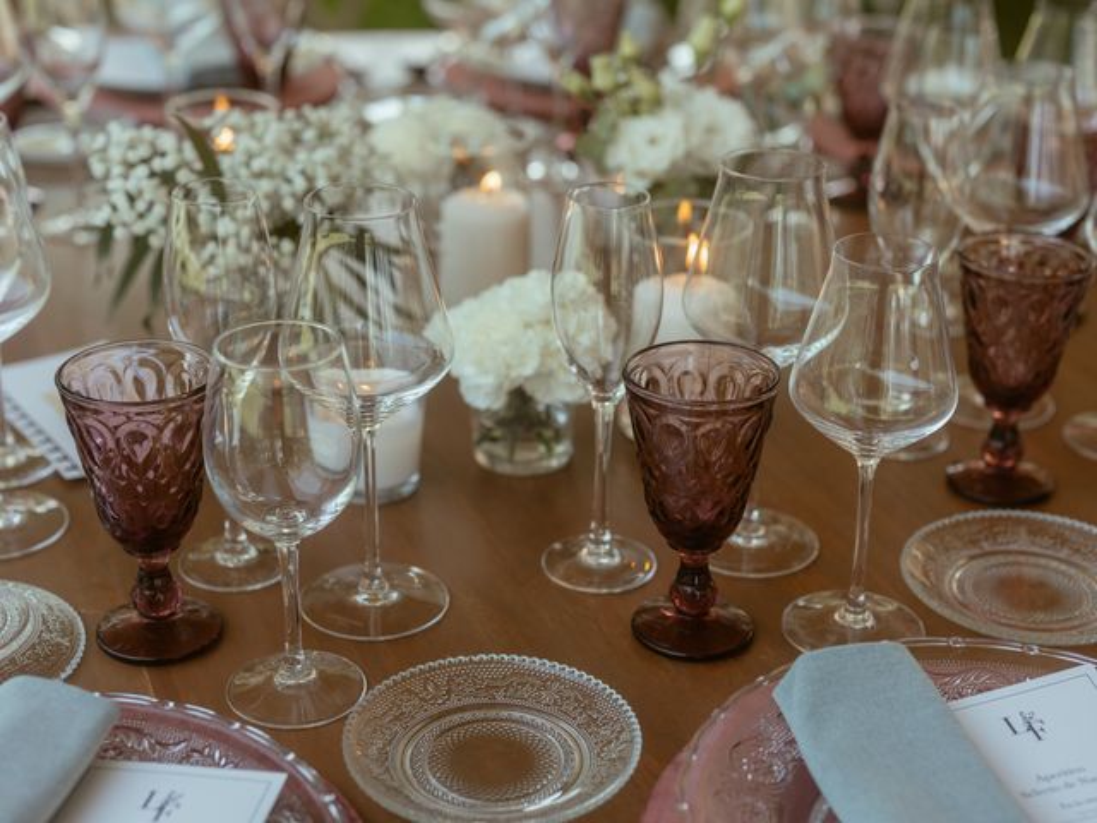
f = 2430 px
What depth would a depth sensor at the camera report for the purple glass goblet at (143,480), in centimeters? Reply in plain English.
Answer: The purple glass goblet at (143,480) lies at roughly 119 centimeters from the camera.
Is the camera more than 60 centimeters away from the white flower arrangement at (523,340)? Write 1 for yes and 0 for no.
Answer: 1
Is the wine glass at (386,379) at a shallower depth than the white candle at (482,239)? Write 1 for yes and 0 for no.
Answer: 1
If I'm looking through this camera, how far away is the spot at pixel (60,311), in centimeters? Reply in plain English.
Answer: From the look of it, the spot at pixel (60,311) is 161 centimeters from the camera.
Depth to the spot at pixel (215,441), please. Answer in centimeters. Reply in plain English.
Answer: The estimated depth of the spot at pixel (215,441) from the camera is 113 centimeters.
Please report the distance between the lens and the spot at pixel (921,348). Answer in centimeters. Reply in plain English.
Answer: The photo places the spot at pixel (921,348) at a depth of 119 centimeters.
